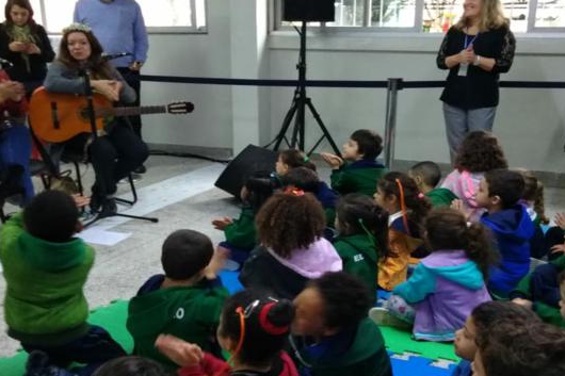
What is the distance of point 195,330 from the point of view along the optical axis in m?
1.75

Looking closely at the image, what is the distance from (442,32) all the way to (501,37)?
3.73 feet

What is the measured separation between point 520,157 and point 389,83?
144cm

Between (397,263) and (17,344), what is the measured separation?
164 cm

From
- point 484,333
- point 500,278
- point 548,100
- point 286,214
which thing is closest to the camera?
point 484,333

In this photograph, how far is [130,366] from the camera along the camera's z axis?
109 centimetres

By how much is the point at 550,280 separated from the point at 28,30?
4.04 m

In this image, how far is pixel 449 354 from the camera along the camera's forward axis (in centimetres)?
219

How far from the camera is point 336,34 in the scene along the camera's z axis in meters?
5.30

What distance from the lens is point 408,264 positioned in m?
2.86

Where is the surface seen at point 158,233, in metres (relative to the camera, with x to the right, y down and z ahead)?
(-0.74, 0.28, 3.57)

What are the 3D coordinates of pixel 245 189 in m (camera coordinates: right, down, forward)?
(-0.19, 0.01, 3.09)

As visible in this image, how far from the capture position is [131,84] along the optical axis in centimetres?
505

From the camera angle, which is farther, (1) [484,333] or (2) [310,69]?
(2) [310,69]

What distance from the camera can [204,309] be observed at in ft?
5.64

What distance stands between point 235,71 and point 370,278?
3488 mm

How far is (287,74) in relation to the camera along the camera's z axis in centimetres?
540

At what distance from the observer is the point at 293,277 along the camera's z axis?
6.88ft

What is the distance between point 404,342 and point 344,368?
0.75 metres

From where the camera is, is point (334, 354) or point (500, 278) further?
point (500, 278)

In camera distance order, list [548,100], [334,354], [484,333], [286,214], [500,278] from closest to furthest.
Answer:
[484,333], [334,354], [286,214], [500,278], [548,100]

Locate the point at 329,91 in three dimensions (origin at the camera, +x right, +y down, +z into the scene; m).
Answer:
(0.43, -0.86, 5.32)

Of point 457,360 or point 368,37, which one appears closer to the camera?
point 457,360
